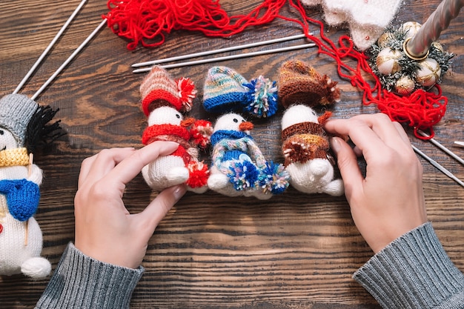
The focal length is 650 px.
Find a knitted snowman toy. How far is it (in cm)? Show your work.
Position in the image: (174, 130)
Edge pixels: (161, 68), (189, 190)
Span in pixels = √((189 − 161)² + (190 − 68)²) = 125 px
Physical span ≈ 14.0 cm
Depth = focal length × physical span / span in pixels = 650 × 14.0 / 125 = 72.8 cm
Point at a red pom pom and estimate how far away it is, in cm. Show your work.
Position in the image: (186, 92)
Edge pixels: (184, 77), (188, 110)
Span in pixels = √((188 − 184)² + (110 − 77)²) = 33 px
Physical span ≈ 3.9 cm
Depth = focal length × physical span / span in pixels = 650 × 3.9 / 33 = 76.8 cm
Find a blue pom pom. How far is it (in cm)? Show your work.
Position in the image: (261, 97)
Edge pixels: (261, 75), (262, 117)
Span in pixels = √((262 − 261)² + (117 − 75)²) = 42 px
Physical span ≈ 4.7 cm
Depth = focal length × physical span / span in pixels = 650 × 4.7 / 42 = 72.7 cm
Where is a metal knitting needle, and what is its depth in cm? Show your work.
Position in the image: (230, 58)
Edge pixels: (132, 71), (314, 44)
Span in pixels = √((314 − 132)² + (71 − 44)²) = 184 px
Physical span ≈ 22.4 cm
Depth = focal length × physical span / span in pixels = 650 × 22.4 / 184 = 79.1 cm
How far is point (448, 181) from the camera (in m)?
0.737
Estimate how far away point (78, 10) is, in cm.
81.5
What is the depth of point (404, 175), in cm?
67.1
